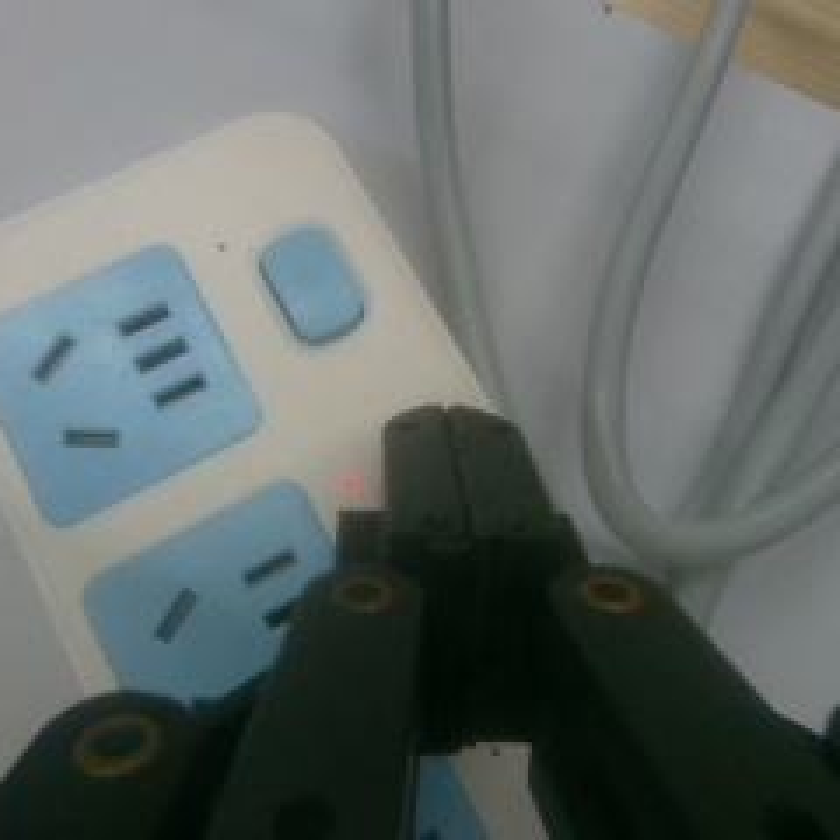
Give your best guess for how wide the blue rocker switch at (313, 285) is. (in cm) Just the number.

1.2

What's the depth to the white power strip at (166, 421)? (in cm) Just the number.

11.3

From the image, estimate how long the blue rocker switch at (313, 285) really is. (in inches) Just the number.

0.7

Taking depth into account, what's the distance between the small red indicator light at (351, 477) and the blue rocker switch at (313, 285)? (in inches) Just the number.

1.2

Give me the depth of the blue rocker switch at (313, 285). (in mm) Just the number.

115

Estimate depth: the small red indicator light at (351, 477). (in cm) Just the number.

11.0

